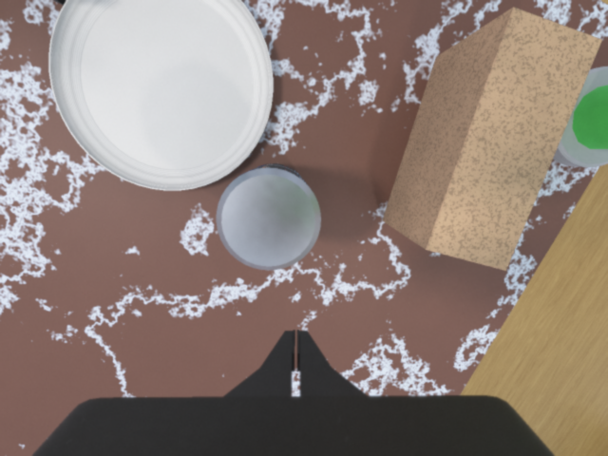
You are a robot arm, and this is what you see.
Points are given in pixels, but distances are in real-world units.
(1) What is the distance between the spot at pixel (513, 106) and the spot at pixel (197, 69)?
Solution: 25 centimeters.
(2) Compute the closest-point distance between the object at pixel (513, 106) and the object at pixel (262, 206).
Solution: 8 centimeters.
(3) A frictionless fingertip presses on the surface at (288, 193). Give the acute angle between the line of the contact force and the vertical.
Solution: 0°.
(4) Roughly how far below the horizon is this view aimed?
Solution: 77°.
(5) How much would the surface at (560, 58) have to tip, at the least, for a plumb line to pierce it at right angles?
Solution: 0°.
